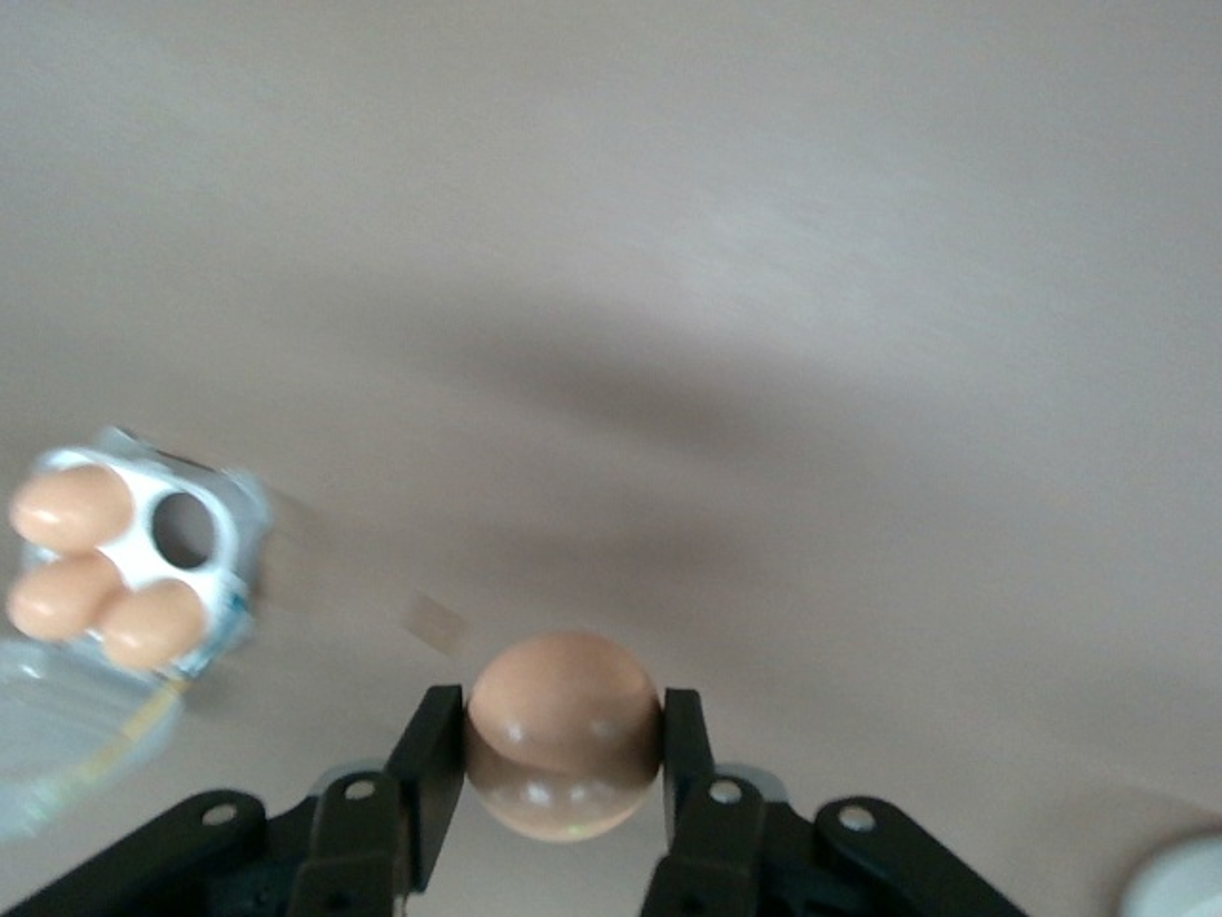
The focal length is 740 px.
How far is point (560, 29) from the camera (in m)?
0.31
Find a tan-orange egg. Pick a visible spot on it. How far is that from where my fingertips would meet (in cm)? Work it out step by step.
Where the fingertips would meet: at (567, 730), depth ~ 16.4 cm
Tan-orange egg: at (149, 625), depth ~ 34.0 cm
Ahead = object depth - fingertip depth = 34.0 - 16.4 = 17.6 cm
Right of the fingertips ~ -20.5 cm
Down from the fingertips ~ 1.6 cm
Total distance = sqrt(ahead**2 + right**2 + down**2) = sqrt(17.6**2 + (-20.5)**2 + 1.6**2) = 27.1 cm
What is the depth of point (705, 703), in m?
0.36
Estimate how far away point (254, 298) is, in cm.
35.5
